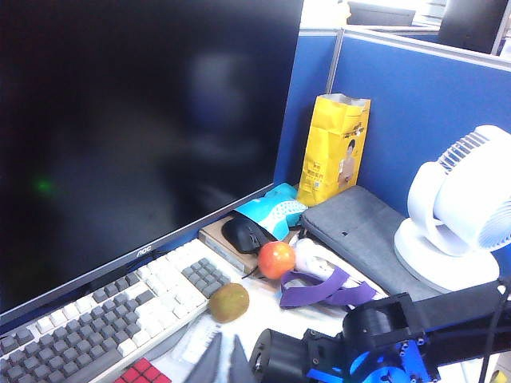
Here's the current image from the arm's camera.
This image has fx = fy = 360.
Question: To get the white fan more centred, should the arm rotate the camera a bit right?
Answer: yes

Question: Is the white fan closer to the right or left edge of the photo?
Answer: right

